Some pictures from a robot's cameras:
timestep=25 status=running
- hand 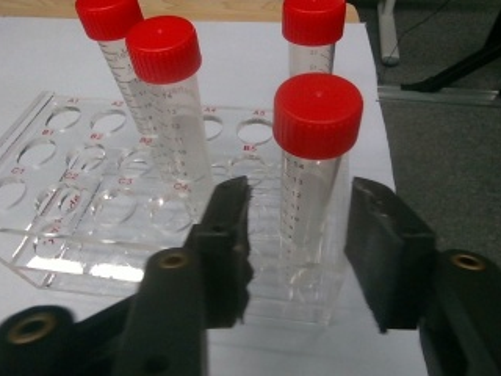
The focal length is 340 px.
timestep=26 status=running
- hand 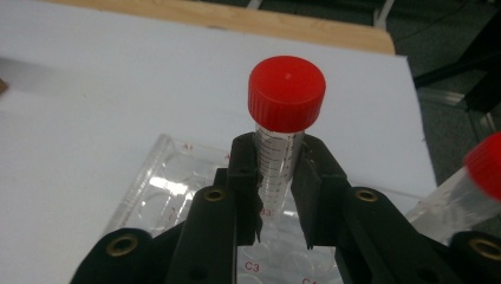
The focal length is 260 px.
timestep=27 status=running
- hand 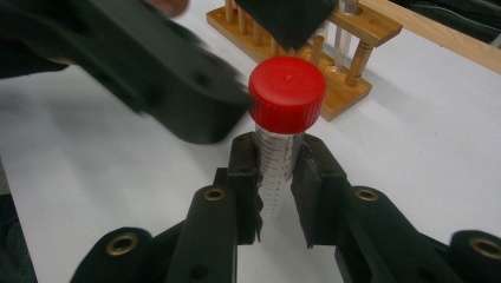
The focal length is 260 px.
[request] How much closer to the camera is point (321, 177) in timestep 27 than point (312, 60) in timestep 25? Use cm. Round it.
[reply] 4 centimeters
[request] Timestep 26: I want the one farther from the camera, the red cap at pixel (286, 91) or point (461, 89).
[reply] point (461, 89)
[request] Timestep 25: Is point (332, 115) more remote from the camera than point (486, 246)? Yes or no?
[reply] no
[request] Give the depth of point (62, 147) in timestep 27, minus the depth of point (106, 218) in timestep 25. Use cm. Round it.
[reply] 11 centimeters
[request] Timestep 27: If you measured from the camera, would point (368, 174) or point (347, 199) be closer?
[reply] point (347, 199)
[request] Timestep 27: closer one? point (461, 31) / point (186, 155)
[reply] point (186, 155)
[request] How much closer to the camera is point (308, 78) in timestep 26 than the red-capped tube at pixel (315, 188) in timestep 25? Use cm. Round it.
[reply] 3 centimeters
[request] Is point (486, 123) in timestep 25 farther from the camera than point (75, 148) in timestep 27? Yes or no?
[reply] yes
